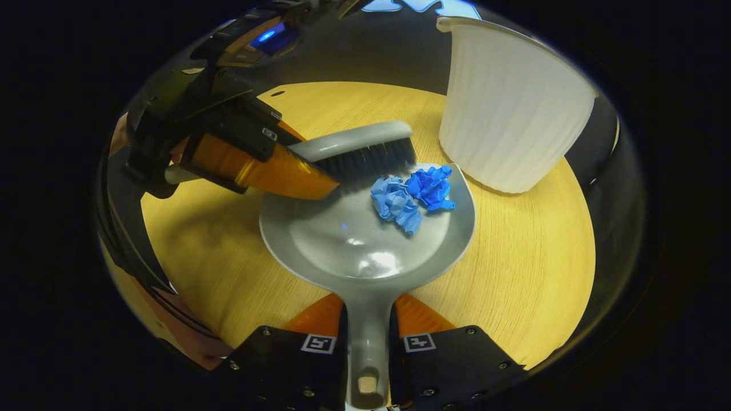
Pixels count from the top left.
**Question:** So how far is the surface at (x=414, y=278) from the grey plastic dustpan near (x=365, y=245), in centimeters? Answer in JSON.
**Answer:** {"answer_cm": 5.7}

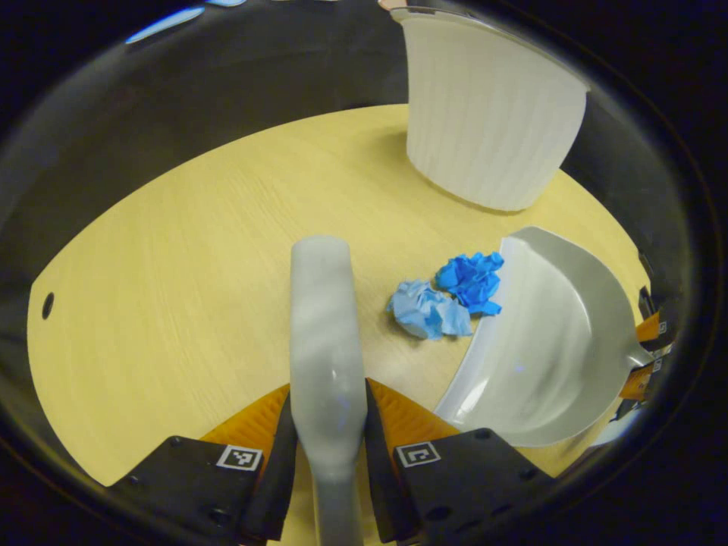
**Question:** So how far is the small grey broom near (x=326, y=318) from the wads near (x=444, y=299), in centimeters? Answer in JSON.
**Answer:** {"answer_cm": 9.3}

